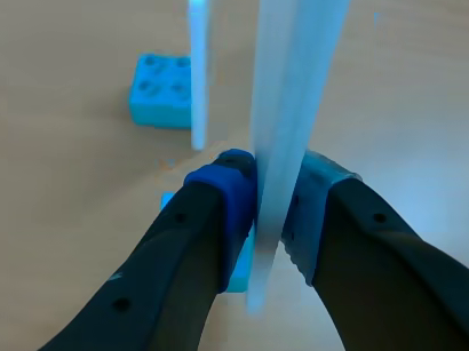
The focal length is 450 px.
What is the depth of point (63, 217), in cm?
19.5
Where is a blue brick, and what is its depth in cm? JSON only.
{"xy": [160, 97], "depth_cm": 21.1}
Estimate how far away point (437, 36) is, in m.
0.28
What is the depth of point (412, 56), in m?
0.27
